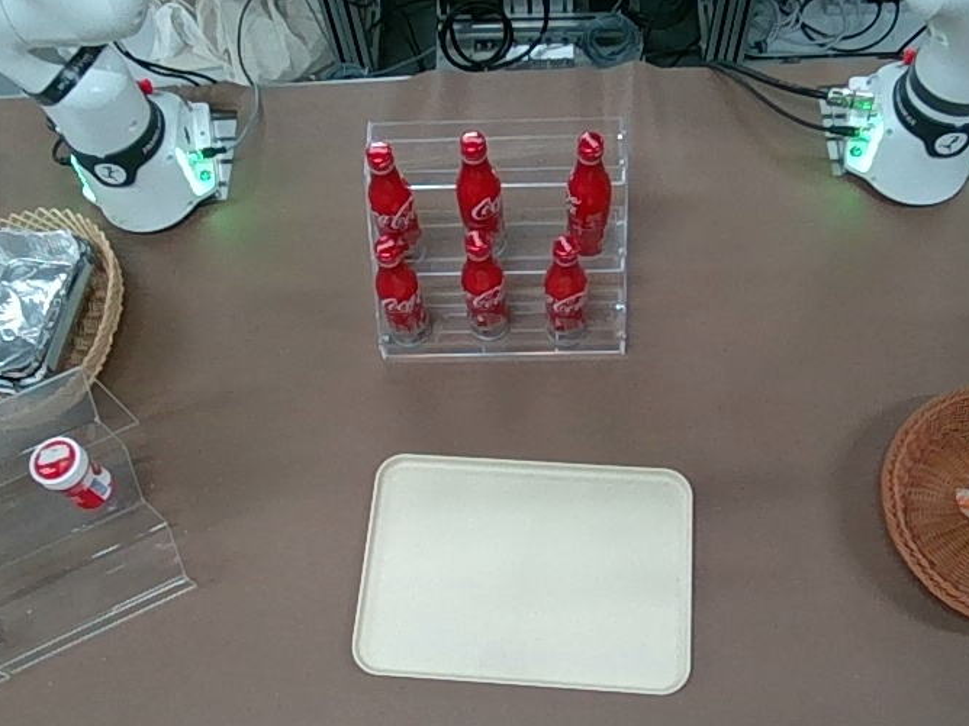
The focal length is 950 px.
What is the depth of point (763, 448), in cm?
113.7
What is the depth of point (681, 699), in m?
1.03
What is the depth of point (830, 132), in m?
1.30
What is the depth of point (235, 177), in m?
1.32
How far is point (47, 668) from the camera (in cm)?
107.0
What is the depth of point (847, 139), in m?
1.28
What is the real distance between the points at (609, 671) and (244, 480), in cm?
49.4
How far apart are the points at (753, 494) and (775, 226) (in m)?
0.38
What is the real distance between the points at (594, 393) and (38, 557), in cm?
69.4
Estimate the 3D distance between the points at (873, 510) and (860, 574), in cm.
7.9
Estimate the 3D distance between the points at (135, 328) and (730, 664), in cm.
85.8
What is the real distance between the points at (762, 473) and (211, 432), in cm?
67.6
